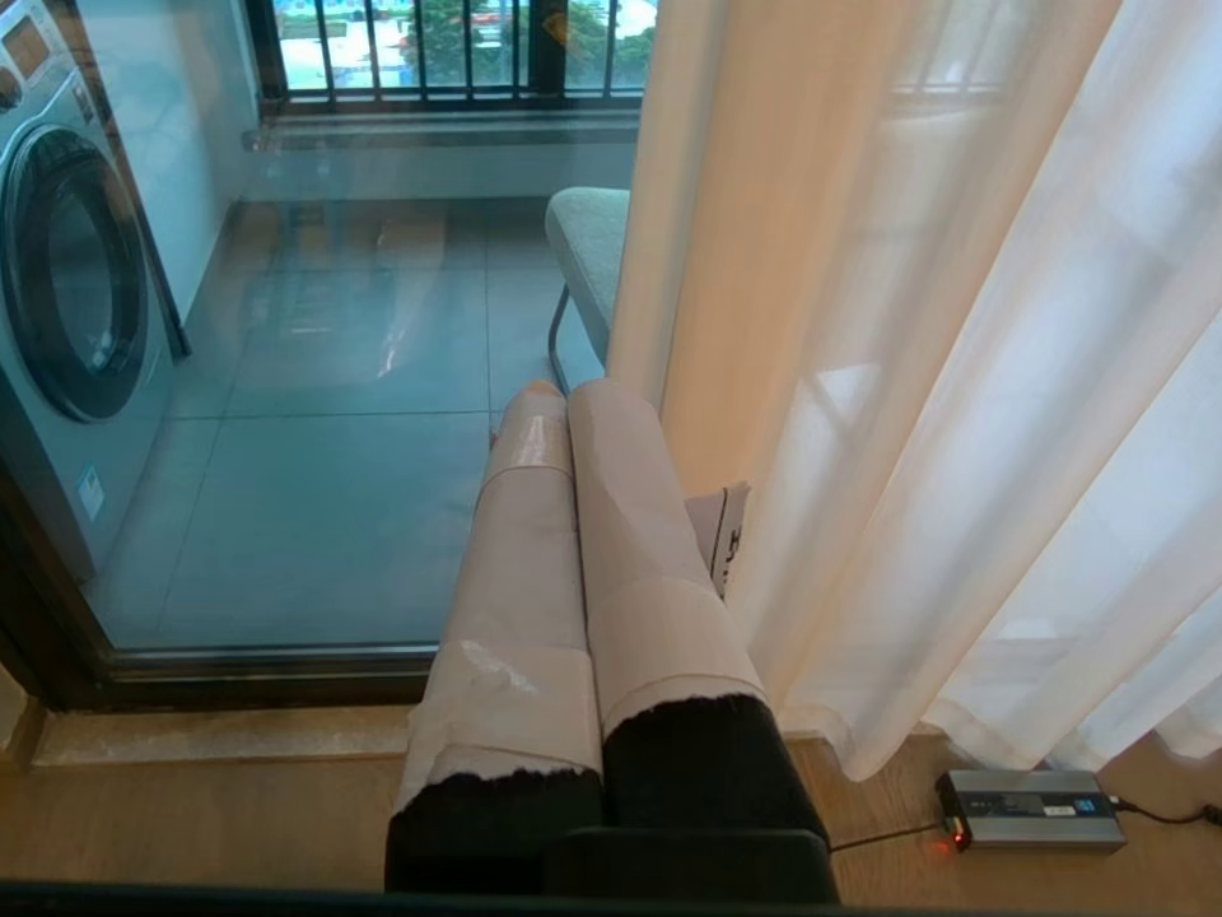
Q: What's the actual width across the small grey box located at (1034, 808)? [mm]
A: 105 millimetres
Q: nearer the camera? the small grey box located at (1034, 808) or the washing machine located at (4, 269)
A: the washing machine
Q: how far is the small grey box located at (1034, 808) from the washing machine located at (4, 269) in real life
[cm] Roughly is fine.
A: 148 centimetres
